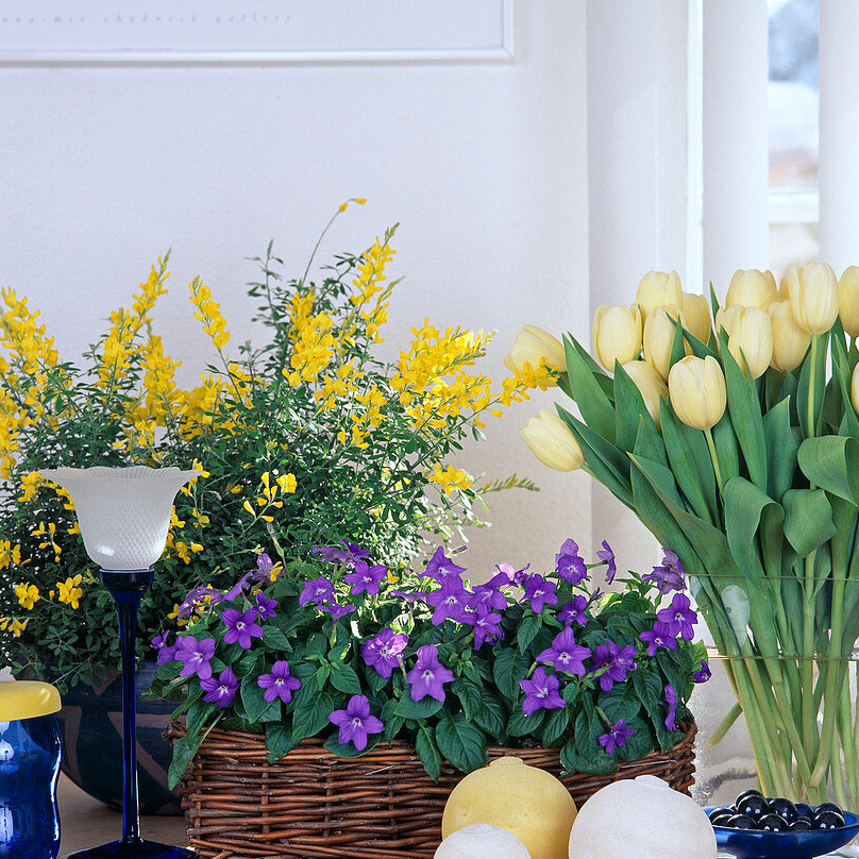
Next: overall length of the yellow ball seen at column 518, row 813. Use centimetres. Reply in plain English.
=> I make the yellow ball seen at column 518, row 813 about 8 cm.
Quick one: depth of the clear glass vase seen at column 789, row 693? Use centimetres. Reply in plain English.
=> Depth: 133 cm.
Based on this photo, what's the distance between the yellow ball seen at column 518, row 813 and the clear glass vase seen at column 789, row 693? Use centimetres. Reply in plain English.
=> They're about 25 cm apart.
